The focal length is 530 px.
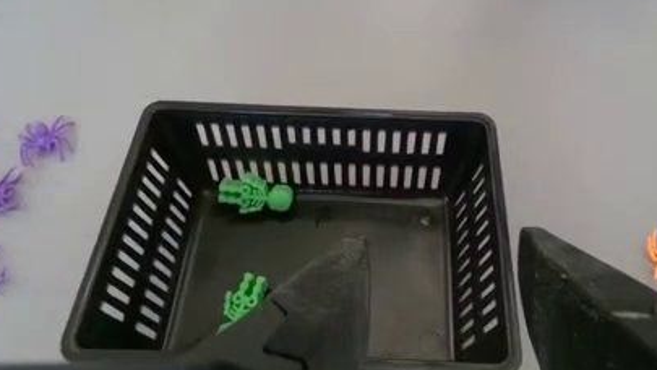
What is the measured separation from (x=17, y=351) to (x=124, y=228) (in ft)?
0.257

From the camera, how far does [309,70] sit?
319 mm

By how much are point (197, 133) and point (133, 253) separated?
6.0cm

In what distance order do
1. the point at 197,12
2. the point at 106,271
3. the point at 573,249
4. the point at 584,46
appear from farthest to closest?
1. the point at 197,12
2. the point at 584,46
3. the point at 106,271
4. the point at 573,249

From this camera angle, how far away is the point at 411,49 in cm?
32.3

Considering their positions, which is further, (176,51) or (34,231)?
(176,51)

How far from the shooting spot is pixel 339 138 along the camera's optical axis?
0.789 feet

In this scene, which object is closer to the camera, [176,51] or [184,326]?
[184,326]

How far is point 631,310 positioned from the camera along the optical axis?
2.60 inches

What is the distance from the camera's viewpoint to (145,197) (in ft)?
0.760

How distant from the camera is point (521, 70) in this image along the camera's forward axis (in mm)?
309

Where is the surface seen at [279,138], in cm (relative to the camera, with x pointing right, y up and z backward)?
(-2.1, 2.1, -24.5)

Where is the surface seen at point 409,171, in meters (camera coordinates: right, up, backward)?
(0.041, 0.007, -0.260)

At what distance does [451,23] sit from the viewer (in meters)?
0.333

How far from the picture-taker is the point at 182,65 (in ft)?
1.070

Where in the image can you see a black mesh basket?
(296,231)

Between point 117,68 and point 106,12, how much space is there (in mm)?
54

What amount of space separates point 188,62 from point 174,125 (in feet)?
0.319
